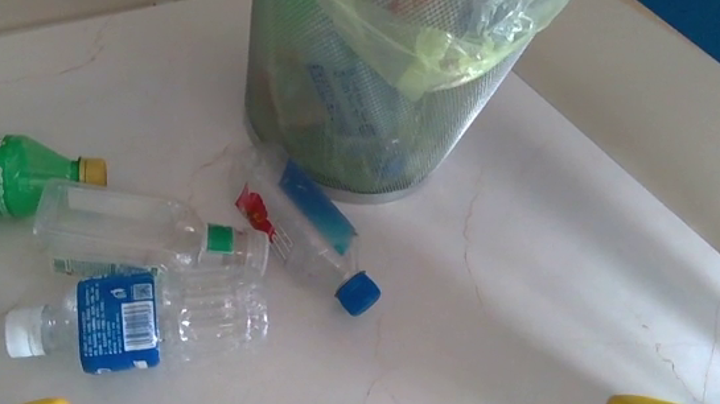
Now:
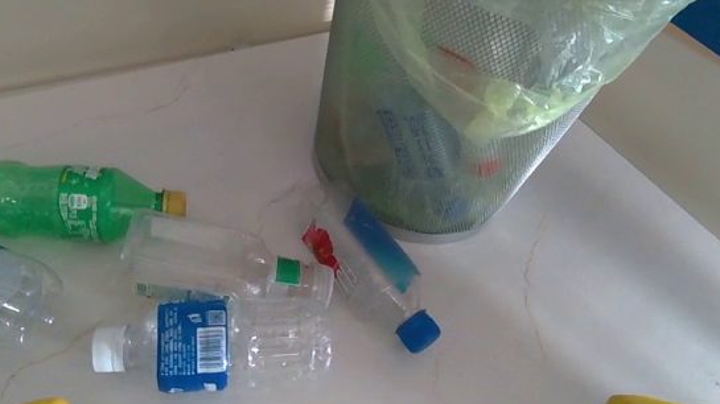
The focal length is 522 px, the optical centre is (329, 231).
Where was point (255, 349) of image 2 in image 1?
[186, 322]
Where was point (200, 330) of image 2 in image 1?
[124, 306]
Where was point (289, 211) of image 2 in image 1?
[221, 176]
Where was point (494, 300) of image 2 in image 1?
[434, 257]
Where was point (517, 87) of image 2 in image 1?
[448, 36]
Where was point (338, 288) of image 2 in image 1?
[274, 253]
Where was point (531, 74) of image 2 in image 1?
[462, 22]
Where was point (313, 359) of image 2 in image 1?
[249, 329]
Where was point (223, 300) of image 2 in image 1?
[151, 272]
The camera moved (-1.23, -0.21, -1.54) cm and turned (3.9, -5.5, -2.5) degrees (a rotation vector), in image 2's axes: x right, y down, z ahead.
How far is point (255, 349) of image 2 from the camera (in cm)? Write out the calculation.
Same point in image 1: (186, 322)
Lens distortion: small
Without the rotation = (186, 322) rotated by (-3.9, 5.5, 2.5) degrees = (233, 351)
Shift in x = 233 − 255 = -22 px
Pixels from centre = 233 − 329 = -96 px
Depth = (focal length × move right − pixels from centre × move ahead) ÷ shift = (522 × (-1.23) − (-96) × (-1.54)) ÷ (-22) = (-642.06 − 147.84) ÷ (-22) = -789.9 ÷ (-22) = 35.9 cm
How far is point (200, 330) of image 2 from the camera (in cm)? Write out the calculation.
Same point in image 1: (124, 306)
Lens distortion: small
Without the rotation = (124, 306) rotated by (-3.9, 5.5, 2.5) degrees = (174, 332)
Shift in x = 174 − 200 = -26 px
Pixels from centre = 174 − 329 = -155 px
Depth = (focal length × move right − pixels from centre × move ahead) ÷ shift = (522 × (-1.23) − (-155) × (-1.54)) ÷ (-26) = (-642.06 − 238.7) ÷ (-26) = -880.76 ÷ (-26) = 33.9 cm
